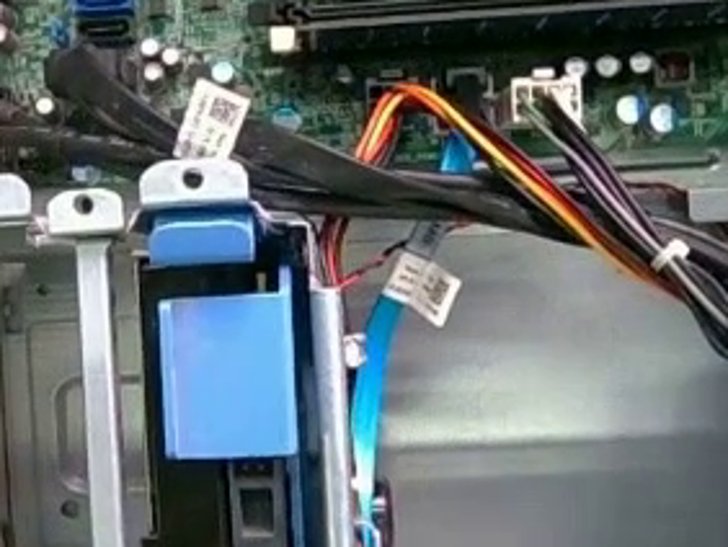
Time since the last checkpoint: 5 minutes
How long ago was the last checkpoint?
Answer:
5 minutes ago
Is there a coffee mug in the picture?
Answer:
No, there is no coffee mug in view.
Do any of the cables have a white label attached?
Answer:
Yes, they do.
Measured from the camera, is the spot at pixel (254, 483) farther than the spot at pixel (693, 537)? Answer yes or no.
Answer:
No.
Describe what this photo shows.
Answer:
This is a close view of the inside of a computer case. A green circuit board runs along the top, with black, multicoloured and bright blue cables crossing in front of bare metal panels. At the lower left there are metal brackets and a dark part with blue pieces on it.
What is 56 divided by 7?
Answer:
56 divided by 7 is 8.
